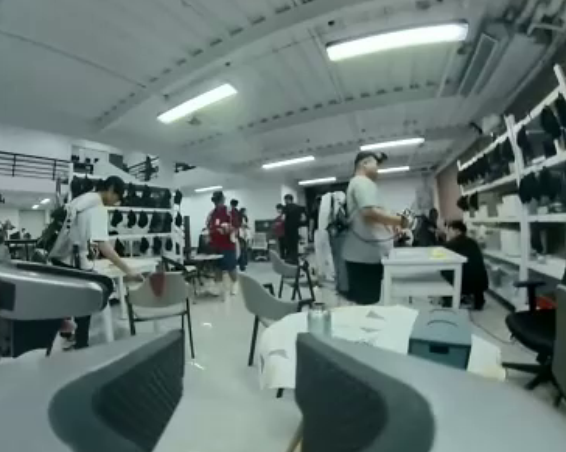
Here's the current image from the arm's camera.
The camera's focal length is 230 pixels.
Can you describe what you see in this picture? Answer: I see a large, bright workshop-like room with several people standing at or near tables, along with chairs, shelves full of dark items and long ceiling lights.
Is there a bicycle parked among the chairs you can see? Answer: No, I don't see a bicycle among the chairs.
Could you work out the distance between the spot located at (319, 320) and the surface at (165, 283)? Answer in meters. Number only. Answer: 1.22
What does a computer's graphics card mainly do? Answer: It mainly handles the calculations needed to draw images on the screen.
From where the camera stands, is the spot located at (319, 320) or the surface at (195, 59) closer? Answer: spot located at (319, 320)
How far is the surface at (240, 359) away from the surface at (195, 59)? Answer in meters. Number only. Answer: 2.89
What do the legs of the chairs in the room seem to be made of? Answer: They look like they are made of dark metal.
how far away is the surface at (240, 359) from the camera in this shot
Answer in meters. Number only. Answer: 1.75
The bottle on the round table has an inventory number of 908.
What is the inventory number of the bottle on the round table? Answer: It is 908.
